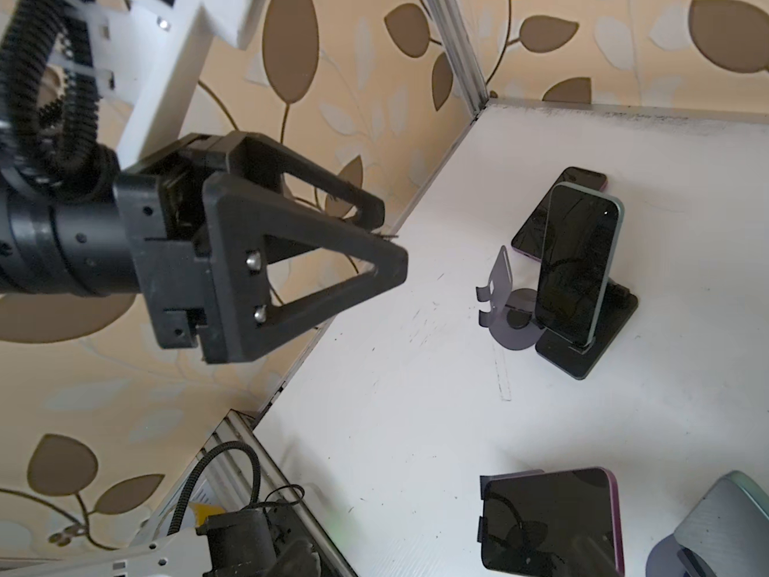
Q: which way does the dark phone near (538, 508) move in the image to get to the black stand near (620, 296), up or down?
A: up
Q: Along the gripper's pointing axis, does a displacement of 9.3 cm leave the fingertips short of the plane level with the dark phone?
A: yes
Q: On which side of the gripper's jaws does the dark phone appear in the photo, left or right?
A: right
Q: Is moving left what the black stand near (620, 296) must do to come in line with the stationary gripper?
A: yes
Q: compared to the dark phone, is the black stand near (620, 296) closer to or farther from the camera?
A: farther
